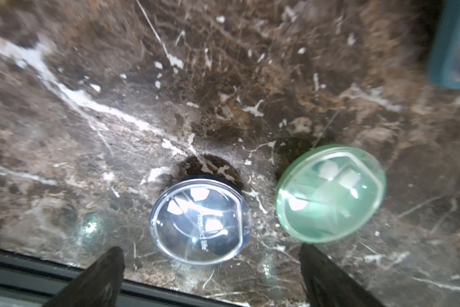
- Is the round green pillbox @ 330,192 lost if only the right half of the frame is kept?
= no
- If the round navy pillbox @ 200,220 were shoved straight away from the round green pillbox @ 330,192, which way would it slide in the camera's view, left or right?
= left
